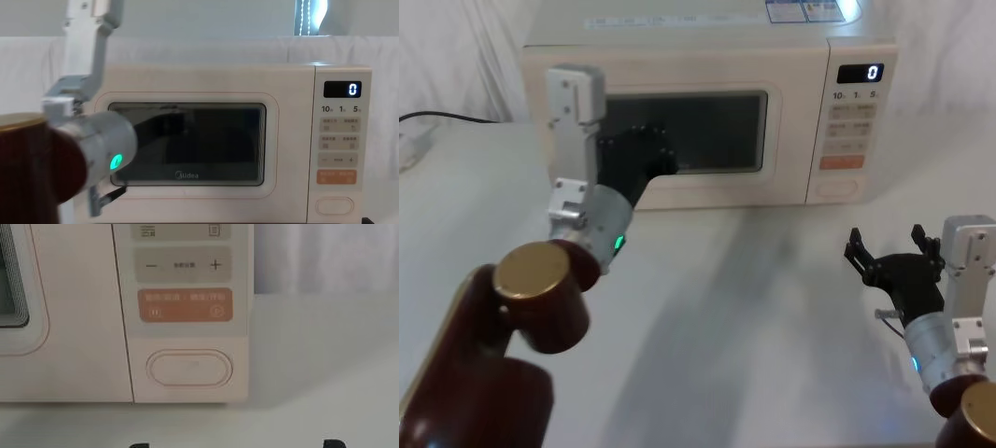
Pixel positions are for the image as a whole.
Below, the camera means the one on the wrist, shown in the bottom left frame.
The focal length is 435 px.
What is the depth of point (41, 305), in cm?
28.0
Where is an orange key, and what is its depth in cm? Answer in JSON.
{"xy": [183, 304], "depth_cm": 27.4}
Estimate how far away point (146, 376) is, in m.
0.30
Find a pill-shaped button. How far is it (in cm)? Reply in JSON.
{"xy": [189, 370], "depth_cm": 29.4}
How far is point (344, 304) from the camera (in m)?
0.49
